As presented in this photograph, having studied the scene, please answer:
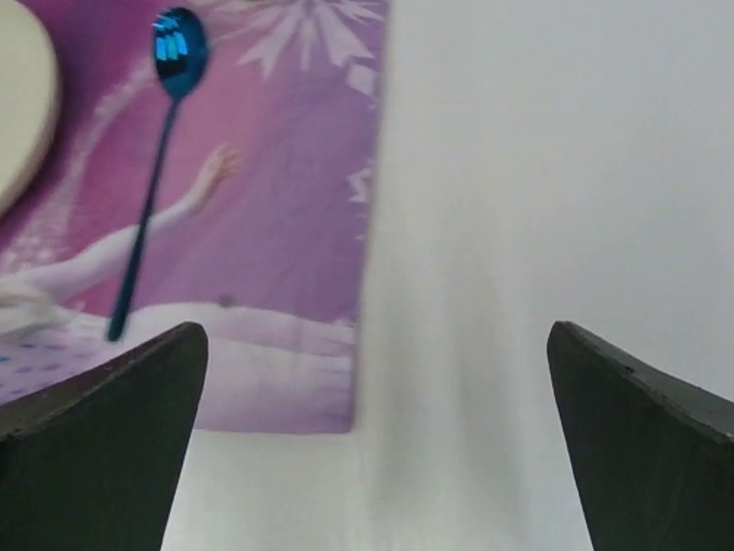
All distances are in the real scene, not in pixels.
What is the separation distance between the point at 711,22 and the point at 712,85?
0.134 ft

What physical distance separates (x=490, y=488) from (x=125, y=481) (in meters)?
0.192

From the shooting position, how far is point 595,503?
0.120 metres

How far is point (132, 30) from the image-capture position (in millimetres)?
388

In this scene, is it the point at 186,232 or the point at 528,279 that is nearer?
the point at 528,279

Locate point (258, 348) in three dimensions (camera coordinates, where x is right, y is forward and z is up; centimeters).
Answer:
(-5.6, 30.2, -3.7)

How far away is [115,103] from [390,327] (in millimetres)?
236

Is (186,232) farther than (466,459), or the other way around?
(186,232)

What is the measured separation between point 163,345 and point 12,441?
49 mm

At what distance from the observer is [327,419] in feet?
0.930

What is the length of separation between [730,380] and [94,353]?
1.052 feet

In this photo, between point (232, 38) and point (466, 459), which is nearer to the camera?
point (466, 459)

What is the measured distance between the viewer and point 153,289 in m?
0.325

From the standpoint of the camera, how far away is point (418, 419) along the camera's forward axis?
0.275m

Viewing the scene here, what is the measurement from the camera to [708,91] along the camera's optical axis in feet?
0.959

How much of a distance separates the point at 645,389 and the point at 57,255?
0.340 meters

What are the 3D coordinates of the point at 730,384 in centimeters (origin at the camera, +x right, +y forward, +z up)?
(16.3, 24.9, -4.9)

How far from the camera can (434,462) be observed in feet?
0.880

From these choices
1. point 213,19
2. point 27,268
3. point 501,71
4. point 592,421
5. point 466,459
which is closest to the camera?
point 592,421

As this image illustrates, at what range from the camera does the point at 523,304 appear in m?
0.281

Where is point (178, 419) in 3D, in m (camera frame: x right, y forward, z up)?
(-0.043, 0.133, -0.033)

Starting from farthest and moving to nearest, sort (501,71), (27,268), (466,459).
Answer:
(27,268)
(501,71)
(466,459)

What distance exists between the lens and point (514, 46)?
1.064ft
